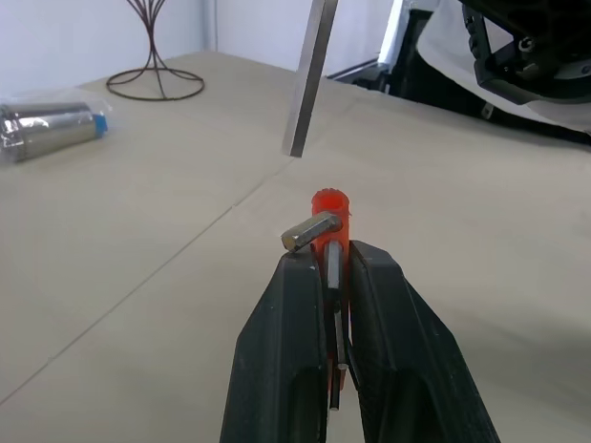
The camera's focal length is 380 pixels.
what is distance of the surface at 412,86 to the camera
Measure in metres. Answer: Approx. 0.750 metres.
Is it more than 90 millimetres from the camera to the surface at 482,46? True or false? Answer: True.
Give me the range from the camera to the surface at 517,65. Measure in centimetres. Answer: Approx. 11.7 centimetres.
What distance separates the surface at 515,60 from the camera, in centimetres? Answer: Approx. 11.6 centimetres.
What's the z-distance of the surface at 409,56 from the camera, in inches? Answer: Approx. 29.5 inches.
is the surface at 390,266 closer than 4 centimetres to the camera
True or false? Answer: False.
